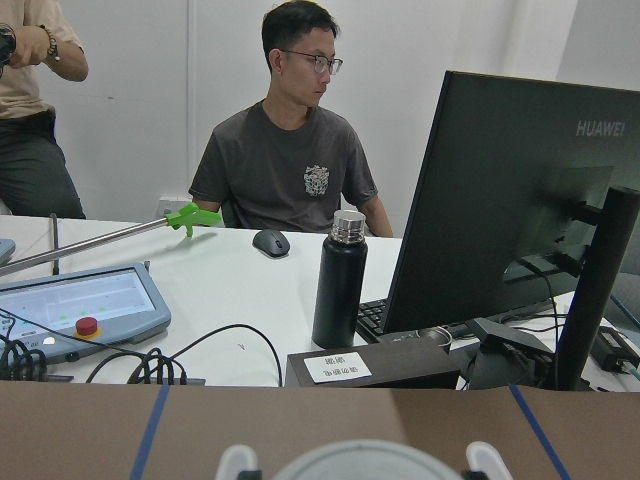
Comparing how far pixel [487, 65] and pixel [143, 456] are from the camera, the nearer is pixel [143, 456].
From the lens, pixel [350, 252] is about 69 cm away.
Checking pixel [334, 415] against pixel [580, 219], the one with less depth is pixel [334, 415].
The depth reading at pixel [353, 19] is 214 cm.
